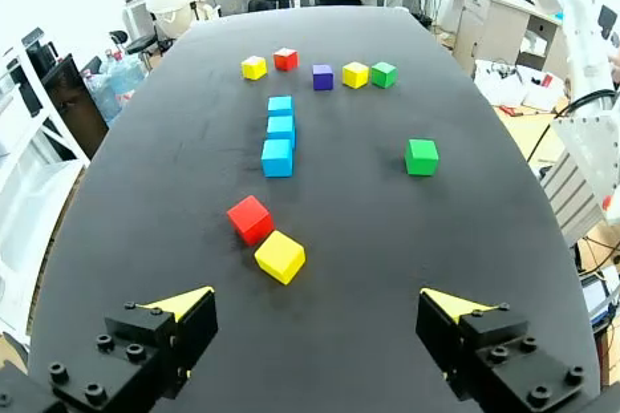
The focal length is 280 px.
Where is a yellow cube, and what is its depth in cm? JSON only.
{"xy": [280, 256], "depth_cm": 22.9}
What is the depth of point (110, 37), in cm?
159.9
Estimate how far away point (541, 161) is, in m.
1.30
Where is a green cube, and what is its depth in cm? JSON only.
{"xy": [422, 154], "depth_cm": 29.5}
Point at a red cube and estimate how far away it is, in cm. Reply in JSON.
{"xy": [251, 218], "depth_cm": 25.5}
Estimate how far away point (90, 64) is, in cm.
155.3
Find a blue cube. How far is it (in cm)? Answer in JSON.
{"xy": [278, 154], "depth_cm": 30.1}
